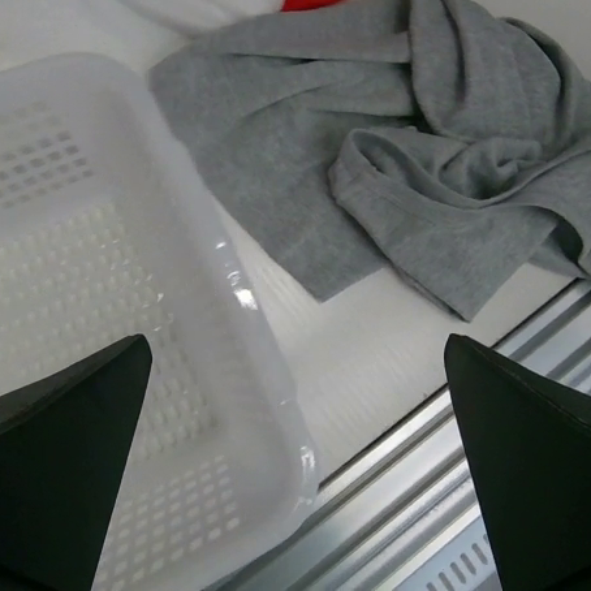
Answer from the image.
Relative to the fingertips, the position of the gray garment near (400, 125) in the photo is higher.
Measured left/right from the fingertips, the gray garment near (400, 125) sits 73 millimetres right.
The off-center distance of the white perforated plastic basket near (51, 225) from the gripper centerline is 165 millimetres left.
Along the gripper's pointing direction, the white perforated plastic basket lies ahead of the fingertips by 163 millimetres.
